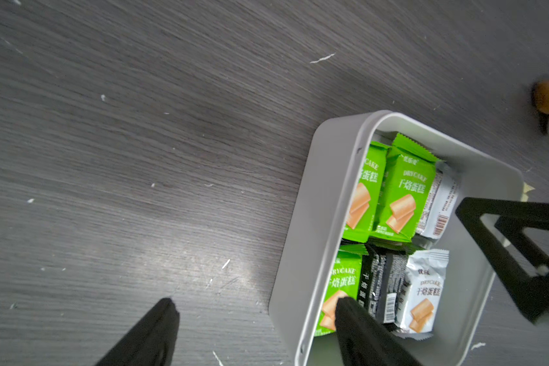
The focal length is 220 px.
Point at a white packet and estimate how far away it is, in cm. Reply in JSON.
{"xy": [425, 272], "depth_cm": 20.4}
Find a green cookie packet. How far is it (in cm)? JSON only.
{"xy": [360, 218], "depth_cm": 16.7}
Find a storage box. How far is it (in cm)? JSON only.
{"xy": [342, 137], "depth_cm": 14.7}
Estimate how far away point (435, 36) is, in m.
0.205
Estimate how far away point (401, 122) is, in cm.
14.5
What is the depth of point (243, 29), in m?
0.153
